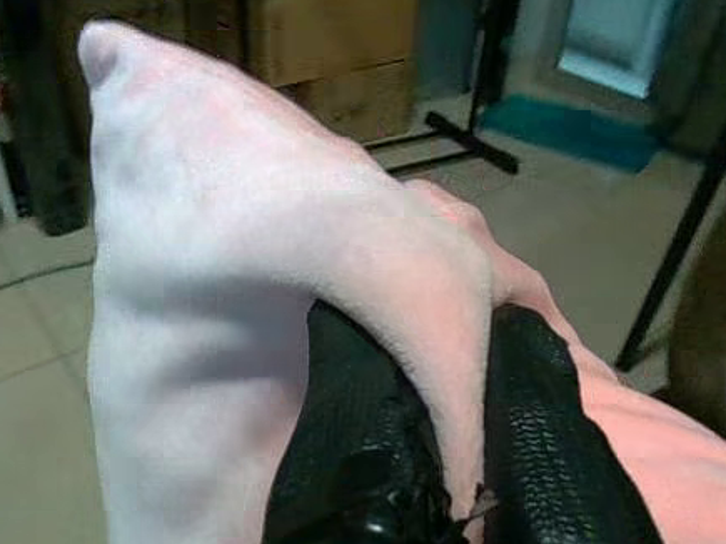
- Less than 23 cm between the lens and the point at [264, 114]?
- Yes.
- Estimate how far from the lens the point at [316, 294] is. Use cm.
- 8.4 cm.
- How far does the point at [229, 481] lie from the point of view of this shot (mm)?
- 117 mm.
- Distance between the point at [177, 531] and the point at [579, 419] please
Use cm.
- 8.8 cm.
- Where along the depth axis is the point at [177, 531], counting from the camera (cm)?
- 12.6 cm.
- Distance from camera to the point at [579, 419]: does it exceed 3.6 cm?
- Yes.
